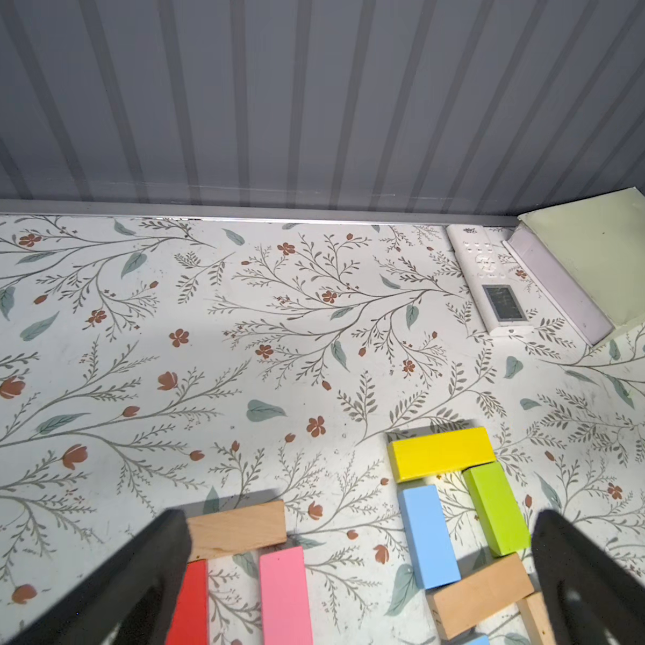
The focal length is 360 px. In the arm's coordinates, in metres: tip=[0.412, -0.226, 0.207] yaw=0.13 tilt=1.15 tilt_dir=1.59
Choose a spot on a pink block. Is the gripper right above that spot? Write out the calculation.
Pink block: pixel (281, 567)
Going straight down, the gripper lands at: (293, 583)
Gap right in the picture ≈ -0.008 m
Gap up in the picture ≈ 0.007 m
Picture right, in the arm's axes = (cos(yaw), sin(yaw)) = (cos(0.13), sin(0.13)) = (0.992, 0.130)
Picture up, in the arm's axes = (-sin(yaw), cos(yaw)) = (-0.130, 0.992)
Move = gap right × picture right + gap up × picture up = -0.008 × (0.992, 0.130) + 0.007 × (-0.130, 0.992) = (-0.009, 0.006) m
Target = tip + move = (0.412, -0.226) + (-0.009, 0.006) = (0.403, -0.220) m
Distance to move = √((-0.009)² + 0.006²) = 0.011 m
Lined up (within 0.02 m)? 0.011 < 0.02, so yes
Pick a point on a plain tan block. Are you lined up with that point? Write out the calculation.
Plain tan block: pixel (235, 531)
Going straight down, the gripper lands at: (293, 583)
Gap right in the picture ≈ -0.040 m
Gap up in the picture ≈ 0.025 m
Picture right, in the arm's axes = (cos(yaw), sin(yaw)) = (cos(0.13), sin(0.13)) = (0.992, 0.130)
Picture up, in the arm's axes = (-sin(yaw), cos(yaw)) = (-0.130, 0.992)
Move = gap right × picture right + gap up × picture up = -0.040 × (0.992, 0.130) + 0.025 × (-0.130, 0.992) = (-0.043, 0.020) m
Target = tip + move = (0.412, -0.226) + (-0.043, 0.020) = (0.369, -0.206) m
Distance to move = √((-0.043)² + 0.020²) = 0.047 m
Lined up (within 0.02 m)? 0.047 ≥ 0.02, so no
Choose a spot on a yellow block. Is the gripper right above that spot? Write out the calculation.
Yellow block: pixel (429, 455)
Going straight down, the gripper lands at: (293, 583)
Gap right in the picture ≈ 0.103 m
Gap up in the picture ≈ 0.082 m
Picture right, in the arm's axes = (cos(yaw), sin(yaw)) = (cos(0.13), sin(0.13)) = (0.992, 0.130)
Picture up, in the arm's axes = (-sin(yaw), cos(yaw)) = (-0.130, 0.992)
Move = gap right × picture right + gap up × picture up = 0.103 × (0.992, 0.130) + 0.082 × (-0.130, 0.992) = (0.092, 0.095) m
Target = tip + move = (0.412, -0.226) + (0.092, 0.095) = (0.504, -0.131) m
Distance to move = √(0.092² + 0.095²) = 0.132 m
Lined up (within 0.02 m)? 0.132 ≥ 0.02, so no
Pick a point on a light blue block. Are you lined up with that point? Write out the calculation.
Light blue block: pixel (432, 554)
Going straight down, the gripper lands at: (293, 583)
Gap right in the picture ≈ 0.097 m
Gap up in the picture ≈ 0.017 m
Picture right, in the arm's axes = (cos(yaw), sin(yaw)) = (cos(0.13), sin(0.13)) = (0.992, 0.130)
Picture up, in the arm's axes = (-sin(yaw), cos(yaw)) = (-0.130, 0.992)
Move = gap right × picture right + gap up × picture up = 0.097 × (0.992, 0.130) + 0.017 × (-0.130, 0.992) = (0.094, 0.029) m
Target = tip + move = (0.412, -0.226) + (0.094, 0.029) = (0.506, -0.197) m
Distance to move = √(0.094² + 0.029²) = 0.098 m
Lined up (within 0.02 m)? 0.098 ≥ 0.02, so no
